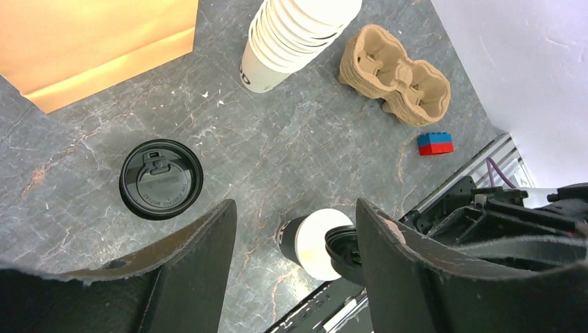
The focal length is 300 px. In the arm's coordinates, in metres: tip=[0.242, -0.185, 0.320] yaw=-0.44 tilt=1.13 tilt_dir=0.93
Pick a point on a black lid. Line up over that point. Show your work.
Black lid: at (162, 175)
Going straight down, the gripper lands at: (211, 221)
Offset right in the image ≈ -0.067 m
Offset up in the image ≈ 0.053 m
Image right, in the arm's axes = (cos(yaw), sin(yaw)) = (cos(-0.44), sin(-0.44)) = (0.905, -0.426)
Image up, in the arm's axes = (-sin(yaw), cos(yaw)) = (0.426, 0.905)
Move = offset right * image right + offset up * image up = -0.067 * (0.905, -0.426) + 0.053 * (0.426, 0.905) = (-0.038, 0.077) m
Target = tip + move = (0.242, -0.185) + (-0.038, 0.077) = (0.204, -0.108) m
Distance to move = sqrt((-0.038)^2 + 0.077^2) = 0.086 m
Lined up already (within 0.02 m)? 0.086 >= 0.02, so no
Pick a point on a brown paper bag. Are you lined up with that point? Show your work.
Brown paper bag: at (78, 44)
Going straight down, the gripper lands at: (211, 221)
Offset right in the image ≈ -0.152 m
Offset up in the image ≈ 0.168 m
Image right, in the arm's axes = (cos(yaw), sin(yaw)) = (cos(-0.44), sin(-0.44)) = (0.905, -0.426)
Image up, in the arm's axes = (-sin(yaw), cos(yaw)) = (0.426, 0.905)
Move = offset right * image right + offset up * image up = -0.152 * (0.905, -0.426) + 0.168 * (0.426, 0.905) = (-0.066, 0.217) m
Target = tip + move = (0.242, -0.185) + (-0.066, 0.217) = (0.176, 0.032) m
Distance to move = sqrt((-0.066)^2 + 0.217^2) = 0.227 m
Lined up (within 0.02 m)? 0.227 >= 0.02, so no
